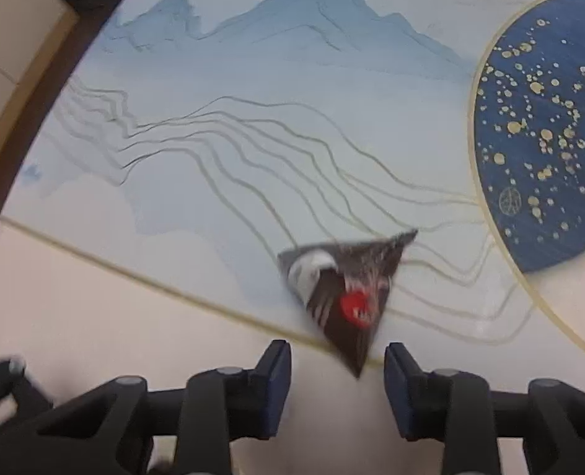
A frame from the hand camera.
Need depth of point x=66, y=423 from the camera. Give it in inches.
3.0in
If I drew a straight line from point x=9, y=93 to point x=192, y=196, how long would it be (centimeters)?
188.1cm
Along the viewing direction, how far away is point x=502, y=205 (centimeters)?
19.3cm
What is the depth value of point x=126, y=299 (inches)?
9.6in
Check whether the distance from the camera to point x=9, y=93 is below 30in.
no
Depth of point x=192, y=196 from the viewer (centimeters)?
25.1cm
